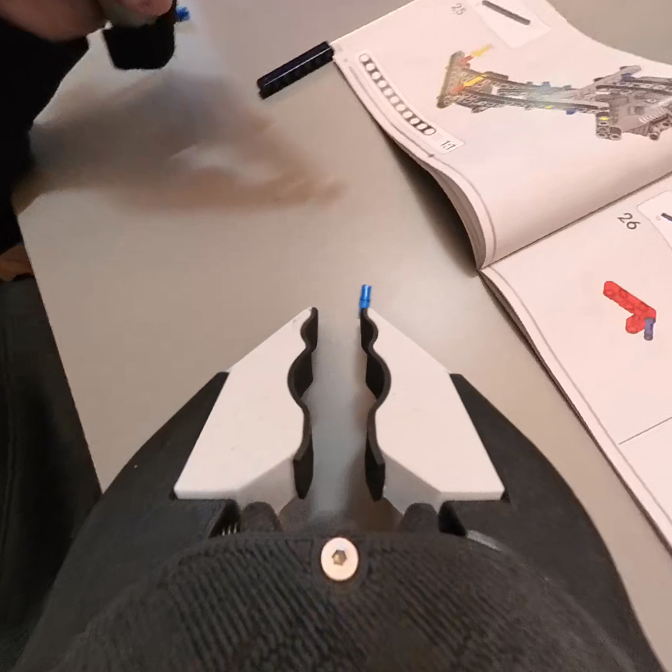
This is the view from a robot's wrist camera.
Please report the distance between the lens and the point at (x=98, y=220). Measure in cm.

20.4 centimetres

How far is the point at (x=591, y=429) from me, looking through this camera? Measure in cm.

13.9 centimetres

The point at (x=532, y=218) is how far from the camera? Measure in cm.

14.7 centimetres

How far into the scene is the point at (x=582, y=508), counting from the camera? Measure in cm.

6.0 centimetres

